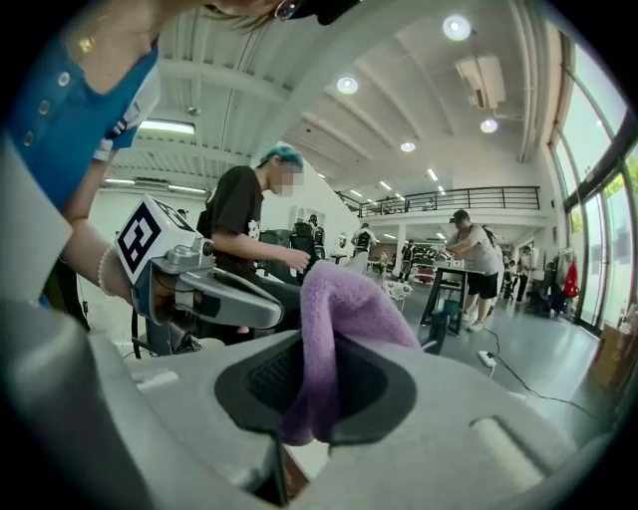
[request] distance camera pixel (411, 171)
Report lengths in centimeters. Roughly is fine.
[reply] 506 cm
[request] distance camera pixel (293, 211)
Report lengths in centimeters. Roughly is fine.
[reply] 389 cm
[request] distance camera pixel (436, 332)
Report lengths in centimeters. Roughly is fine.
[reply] 28 cm
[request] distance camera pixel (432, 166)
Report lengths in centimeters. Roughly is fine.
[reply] 450 cm
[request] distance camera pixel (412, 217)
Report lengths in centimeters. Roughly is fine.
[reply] 550 cm
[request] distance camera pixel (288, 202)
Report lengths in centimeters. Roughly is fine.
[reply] 367 cm
